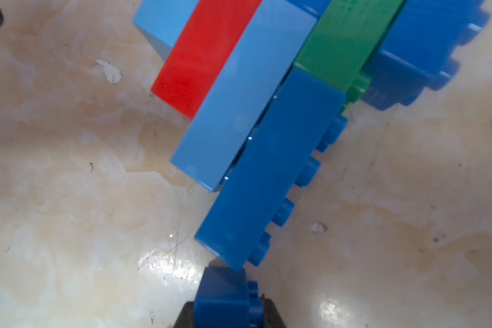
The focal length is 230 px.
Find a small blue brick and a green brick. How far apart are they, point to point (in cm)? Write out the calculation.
Small blue brick: pixel (275, 163), depth ≈ 7.7 cm
Green brick: pixel (360, 14), depth ≈ 7.3 cm
Offset across the image ≈ 5.1 cm
Depth offset = 7.7 - 7.3 = 0.4 cm
Total distance = sqrt(offset across the image^2 + depth offset^2) = sqrt(5.1^2 + 0.4^2) = 5.1 cm
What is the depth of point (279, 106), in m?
0.076
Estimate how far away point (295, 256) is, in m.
0.108
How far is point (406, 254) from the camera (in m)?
0.101
